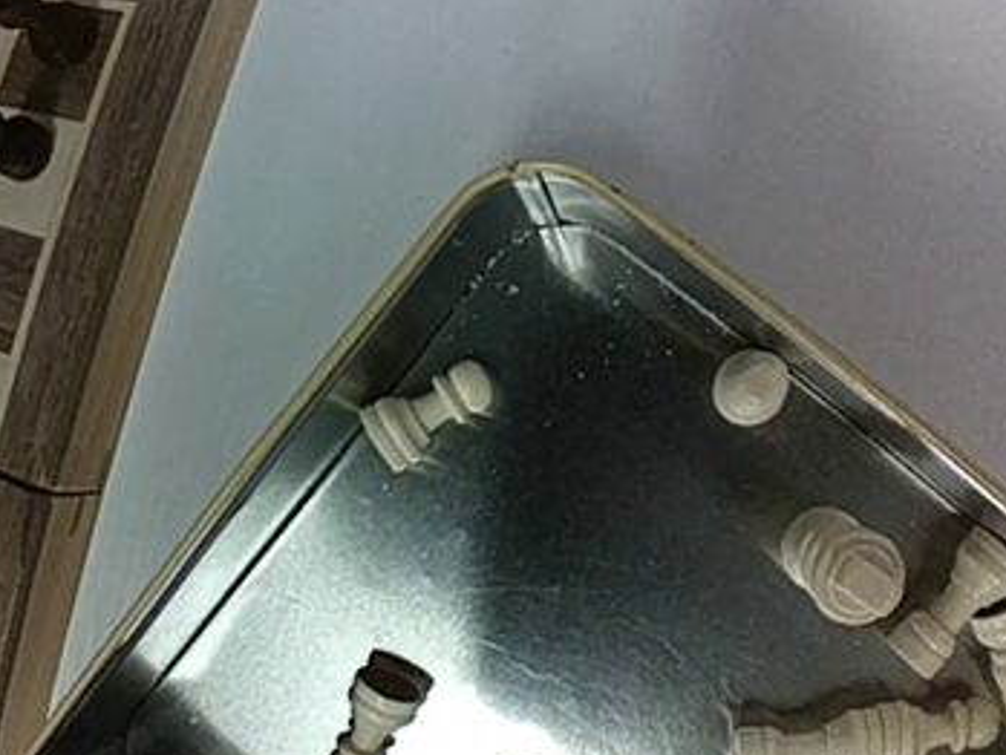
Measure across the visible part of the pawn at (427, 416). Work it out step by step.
Physical size ≈ 2.8 cm
Endpoints: (377, 442), (490, 385)
Size in the image = √((490 - 377)² + (442 - 385)²) = 127 px
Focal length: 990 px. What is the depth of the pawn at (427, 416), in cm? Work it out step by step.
Distance = focal length · physical size / size in the image = 990 · 2.8 / 127 = 21.8 cm
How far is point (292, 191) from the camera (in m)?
0.244
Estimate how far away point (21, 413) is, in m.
0.228
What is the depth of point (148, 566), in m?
0.241
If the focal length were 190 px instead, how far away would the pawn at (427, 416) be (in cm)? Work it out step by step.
Distance = focal length · physical size / size in the image = 190 · 2.8 / 127 = 4.2 cm
